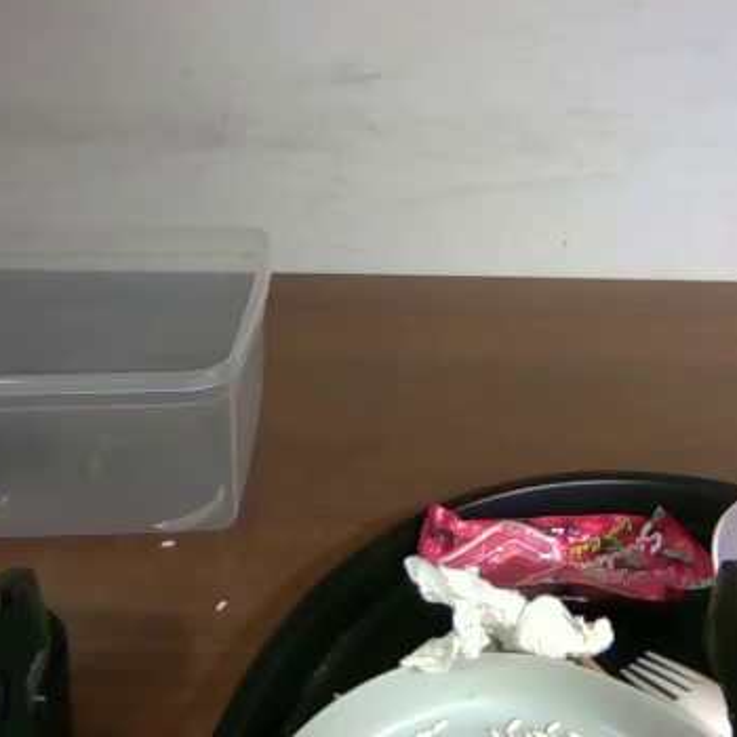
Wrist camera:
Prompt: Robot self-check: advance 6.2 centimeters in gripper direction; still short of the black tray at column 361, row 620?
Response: yes

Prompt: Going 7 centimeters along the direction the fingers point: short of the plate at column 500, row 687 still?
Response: yes

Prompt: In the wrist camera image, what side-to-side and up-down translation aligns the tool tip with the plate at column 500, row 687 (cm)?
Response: 4.3 centimeters to the right, 14.6 centimeters down

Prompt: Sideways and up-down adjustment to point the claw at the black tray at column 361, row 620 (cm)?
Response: 1.0 centimeters to the left, 15.6 centimeters down

